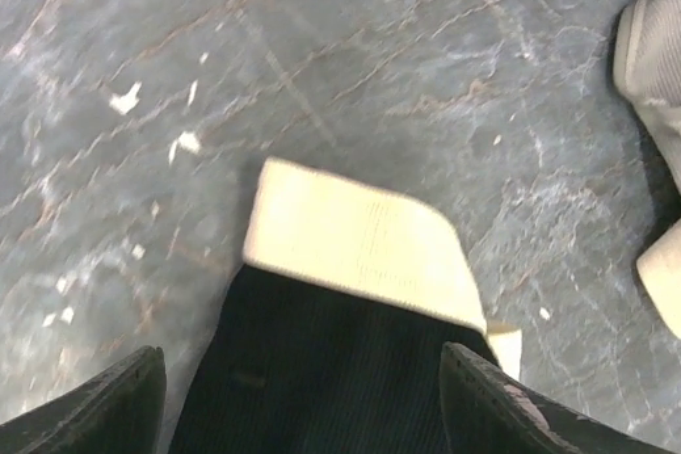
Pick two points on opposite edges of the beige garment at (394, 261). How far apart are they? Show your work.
Real span ~ 3.5 cm
Endpoints: (378, 300), (420, 203)
Span in the image = sqrt((420 - 378)**2 + (300 - 203)**2) = 106 px
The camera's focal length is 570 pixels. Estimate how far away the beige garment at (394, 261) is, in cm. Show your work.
Distance = focal length * real span / span in the image = 570 * 3.5 / 106 = 18.8 cm
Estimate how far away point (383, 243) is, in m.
0.18
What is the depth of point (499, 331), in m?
0.21
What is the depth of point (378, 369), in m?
0.18
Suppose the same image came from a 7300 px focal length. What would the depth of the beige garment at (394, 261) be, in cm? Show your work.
Distance = focal length * real span / span in the image = 7300 * 3.5 / 106 = 241.0 cm
